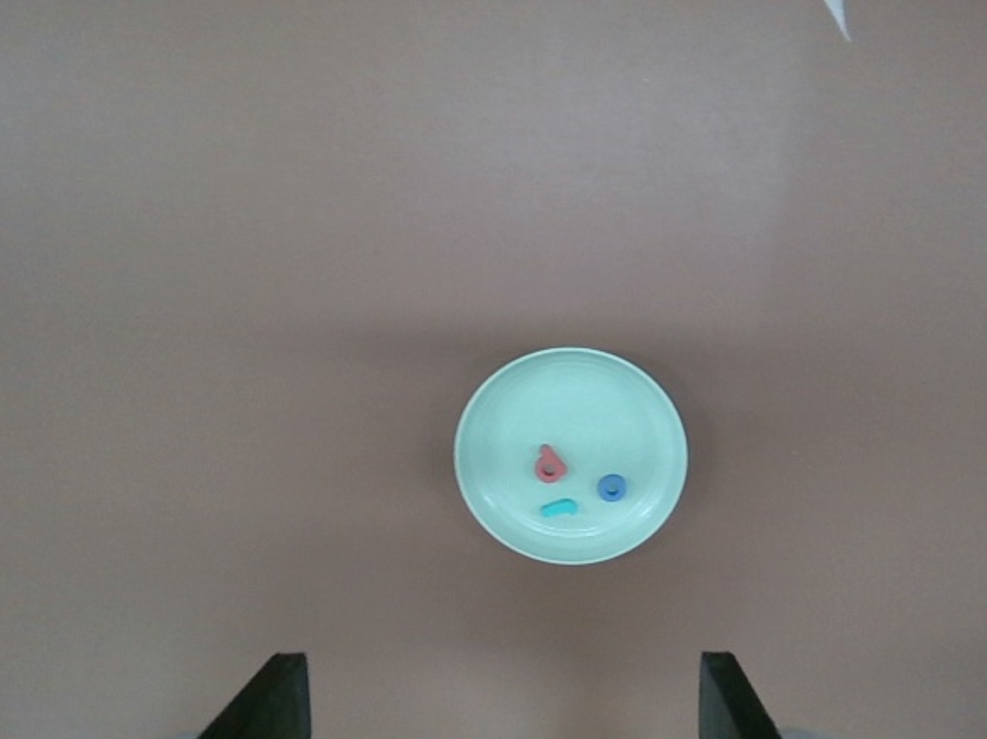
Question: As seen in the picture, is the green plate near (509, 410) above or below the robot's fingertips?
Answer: above

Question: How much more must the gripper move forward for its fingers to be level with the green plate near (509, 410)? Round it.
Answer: 42 centimetres

